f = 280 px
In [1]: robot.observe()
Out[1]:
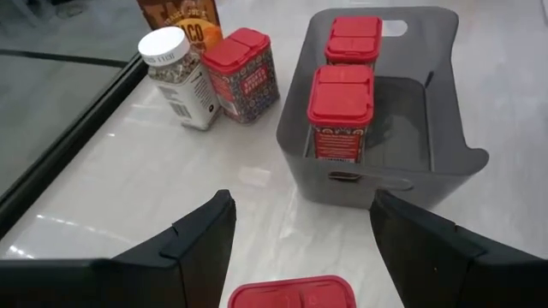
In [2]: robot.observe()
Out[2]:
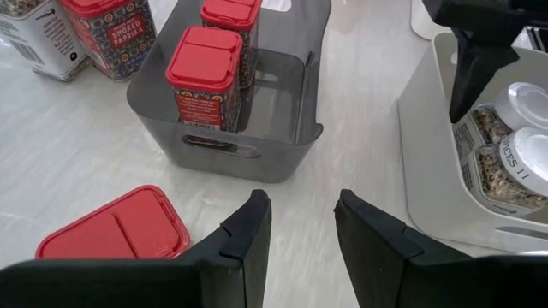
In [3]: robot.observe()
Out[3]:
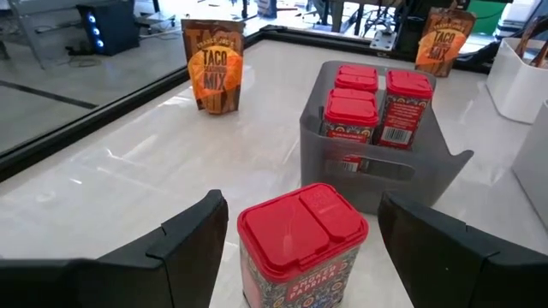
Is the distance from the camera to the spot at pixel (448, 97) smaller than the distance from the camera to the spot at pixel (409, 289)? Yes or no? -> No.
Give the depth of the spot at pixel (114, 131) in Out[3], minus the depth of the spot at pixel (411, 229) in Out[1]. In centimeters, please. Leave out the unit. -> 28.7
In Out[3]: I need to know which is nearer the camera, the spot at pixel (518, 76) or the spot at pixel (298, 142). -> spot at pixel (298, 142)
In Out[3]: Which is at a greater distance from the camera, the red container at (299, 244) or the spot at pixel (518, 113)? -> spot at pixel (518, 113)
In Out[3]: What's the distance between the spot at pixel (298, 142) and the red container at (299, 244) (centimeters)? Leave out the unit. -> 23.0
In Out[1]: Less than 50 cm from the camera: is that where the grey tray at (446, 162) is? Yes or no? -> Yes.
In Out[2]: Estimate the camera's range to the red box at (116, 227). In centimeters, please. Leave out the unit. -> 15.3
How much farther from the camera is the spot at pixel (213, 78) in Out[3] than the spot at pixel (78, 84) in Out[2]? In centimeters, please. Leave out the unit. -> 11.1
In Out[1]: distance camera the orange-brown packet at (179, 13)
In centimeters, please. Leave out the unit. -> 33.2
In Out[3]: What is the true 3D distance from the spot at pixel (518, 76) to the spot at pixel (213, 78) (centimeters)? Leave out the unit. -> 48.7
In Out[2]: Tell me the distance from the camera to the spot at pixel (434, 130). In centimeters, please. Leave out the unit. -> 23.6
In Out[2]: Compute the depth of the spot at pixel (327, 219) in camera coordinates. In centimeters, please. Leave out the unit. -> 24.9
